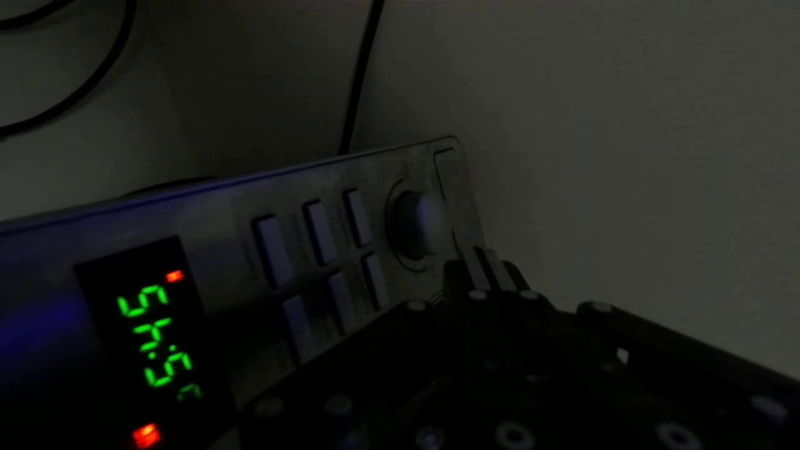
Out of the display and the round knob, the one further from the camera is the round knob.
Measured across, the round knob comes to 2.6 centimeters.
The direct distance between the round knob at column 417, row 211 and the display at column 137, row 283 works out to 11.9 centimeters.
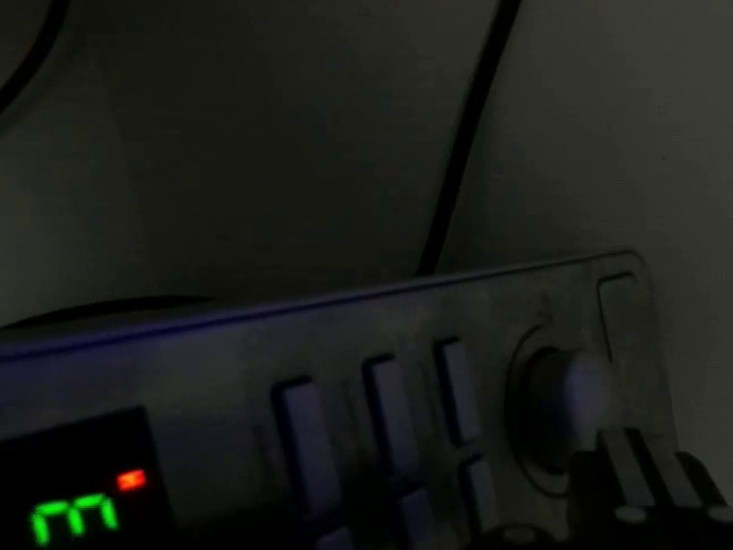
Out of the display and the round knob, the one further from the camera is the round knob.
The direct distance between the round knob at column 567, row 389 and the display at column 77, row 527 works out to 11.9 centimeters.
